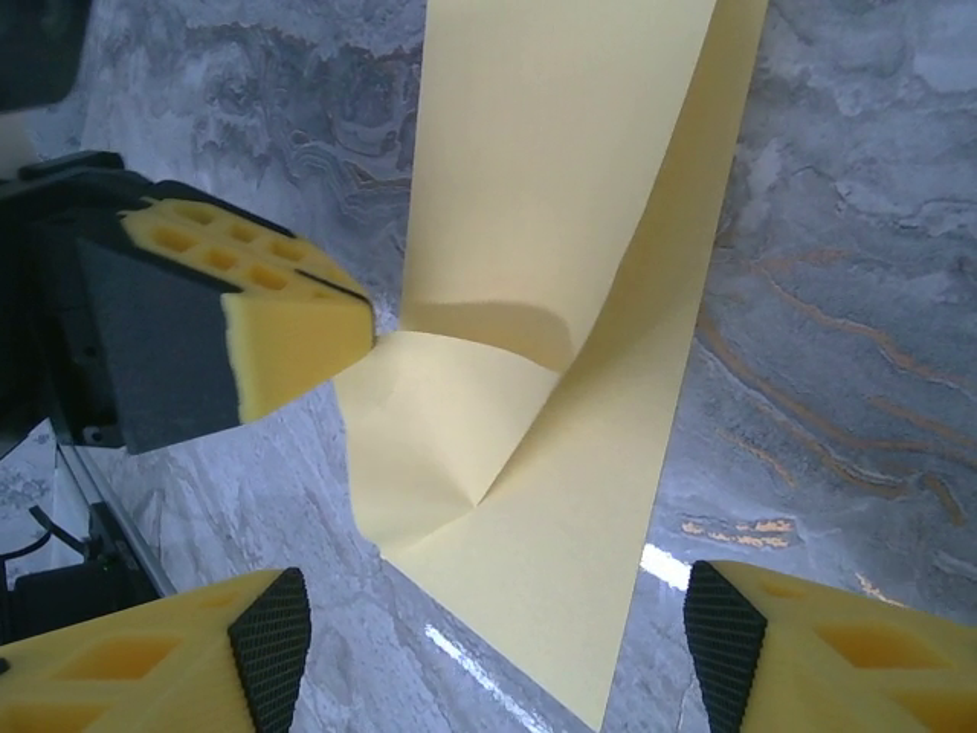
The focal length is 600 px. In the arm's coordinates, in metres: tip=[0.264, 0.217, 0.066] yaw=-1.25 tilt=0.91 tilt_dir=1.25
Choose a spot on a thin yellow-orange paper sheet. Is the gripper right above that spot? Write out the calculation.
Thin yellow-orange paper sheet: pixel (510, 416)
Spot straight below the gripper: (669, 533)
Gap right in the image ≈ -0.042 m
Gap up in the image ≈ 0.026 m
Image right, in the arm's axes = (cos(yaw), sin(yaw)) = (cos(-1.25), sin(-1.25)) = (0.315, -0.949)
Image up, in the arm's axes = (-sin(yaw), cos(yaw)) = (0.949, 0.315)
Move = gap right * image right + gap up * image up = -0.042 * (0.315, -0.949) + 0.026 * (0.949, 0.315) = (0.011, 0.048) m
Goal = tip + move = (0.264, 0.217) + (0.011, 0.048) = (0.275, 0.265) m
Length of the move = sqrt(0.011^2 + 0.048^2) = 0.049 m
Lined up (within 0.02 m)? 0.049 >= 0.02, so no
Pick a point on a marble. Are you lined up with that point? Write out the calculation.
Marble: pixel (822, 461)
Spot straight below the gripper: (669, 533)
Gap right in the image ≈ 0.031 m
Gap up in the image ≈ 0.018 m
Image right, in the arm's axes = (cos(yaw), sin(yaw)) = (cos(-1.25), sin(-1.25)) = (0.315, -0.949)
Image up, in the arm's axes = (-sin(yaw), cos(yaw)) = (0.949, 0.315)
Move = gap right * image right + gap up * image up = 0.031 * (0.315, -0.949) + 0.018 * (0.949, 0.315) = (0.027, -0.024) m
Goal = tip + move = (0.264, 0.217) + (0.027, -0.024) = (0.291, 0.193) m
Length of the move = sqrt(0.027^2 + (-0.024)^2) = 0.036 m
Lined up (within 0.02 m)? 0.036 >= 0.02, so no
